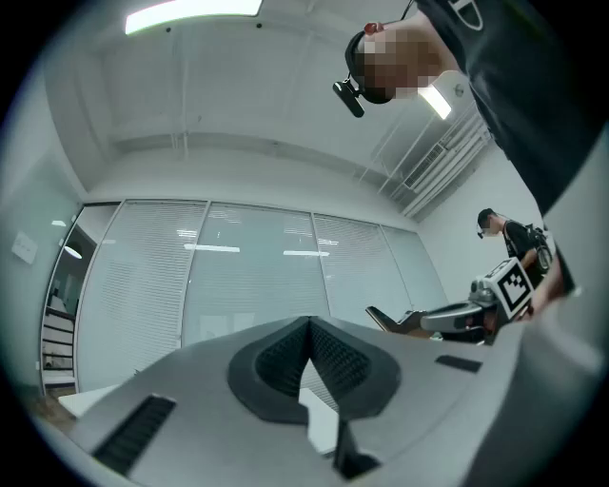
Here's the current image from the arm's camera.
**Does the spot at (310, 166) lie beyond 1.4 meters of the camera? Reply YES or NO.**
YES

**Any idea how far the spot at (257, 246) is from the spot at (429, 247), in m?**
My estimate is 2.75 meters.

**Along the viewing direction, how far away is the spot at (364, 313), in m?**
1.14 meters from the camera.

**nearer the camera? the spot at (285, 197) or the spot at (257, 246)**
Pretty sure it's the spot at (257, 246).

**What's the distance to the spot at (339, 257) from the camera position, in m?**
1.38 meters.

